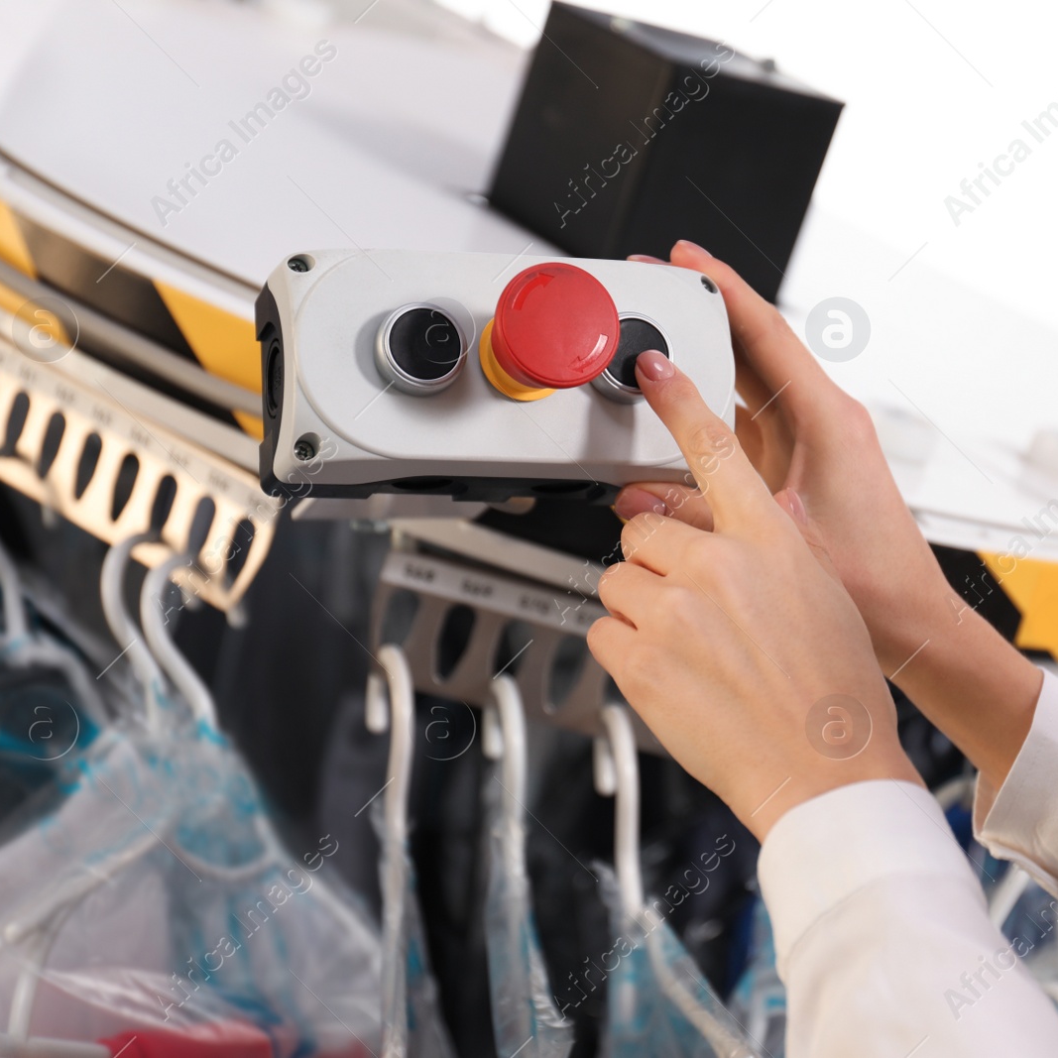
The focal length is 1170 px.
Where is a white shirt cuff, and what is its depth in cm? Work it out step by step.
Pixel: (852, 852)
Endpoints: (762, 890), (942, 814)
Size in pixels = sqrt((942 - 762)^2 + (890 - 814)^2) = 195 px
True size ≈ 6.4 cm
Distance = focal length * true size / size in pixels = 1170 * 6.4 / 195 = 38.4 cm
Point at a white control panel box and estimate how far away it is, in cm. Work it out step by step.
Pixel: (479, 373)
Endpoints: (265, 383), (732, 364)
Size in pixels = sqrt((732 - 265)^2 + (383 - 364)^2) = 467 px
True size ≈ 17.1 cm
Distance = focal length * true size / size in pixels = 1170 * 17.1 / 467 = 42.8 cm
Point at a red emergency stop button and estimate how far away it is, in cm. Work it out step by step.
Pixel: (549, 332)
Endpoints: (494, 384), (601, 285)
Size in pixels = sqrt((601 - 494)^2 + (384 - 285)^2) = 146 px
True size ≈ 5.3 cm
Distance = focal length * true size / size in pixels = 1170 * 5.3 / 146 = 42.5 cm
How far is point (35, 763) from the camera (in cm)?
65.0
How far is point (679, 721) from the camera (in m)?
0.410
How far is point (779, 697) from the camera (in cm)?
39.4
